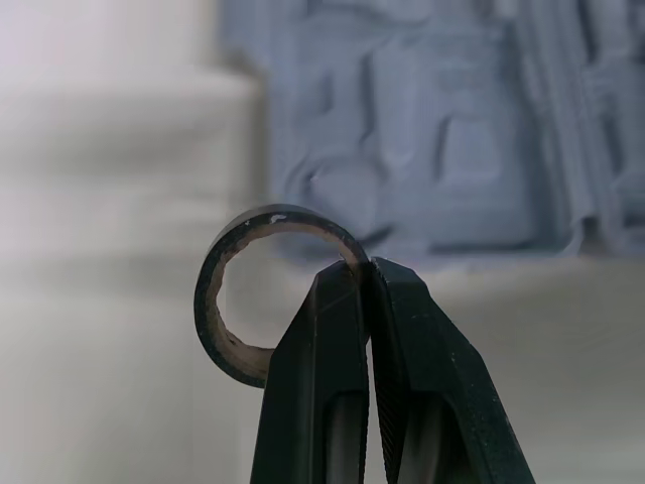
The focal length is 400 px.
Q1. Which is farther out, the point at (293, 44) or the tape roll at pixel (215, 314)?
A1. I'd go with the point at (293, 44).

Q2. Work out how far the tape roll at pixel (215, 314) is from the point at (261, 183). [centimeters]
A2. 8 centimeters or so.

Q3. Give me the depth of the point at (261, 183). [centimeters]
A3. 16 centimeters from the camera.

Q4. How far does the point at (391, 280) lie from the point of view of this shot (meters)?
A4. Maybe 0.08 meters.

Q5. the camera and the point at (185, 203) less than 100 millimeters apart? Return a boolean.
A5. false

